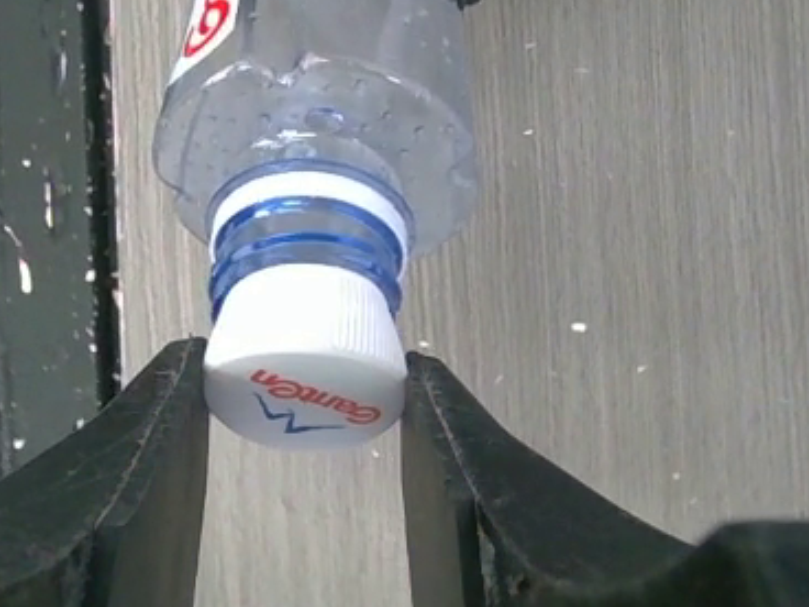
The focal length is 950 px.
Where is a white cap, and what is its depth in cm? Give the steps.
Position in the image: (302, 363)
Edges: (205, 356), (403, 356)
Apparent size = 403 - 205 = 198 px
Real size ≈ 2.7 cm
Depth = focal length · real size / apparent size = 950 · 2.7 / 198 = 13.0 cm
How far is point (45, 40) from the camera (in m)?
0.407
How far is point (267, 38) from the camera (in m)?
0.148
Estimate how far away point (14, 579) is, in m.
0.057
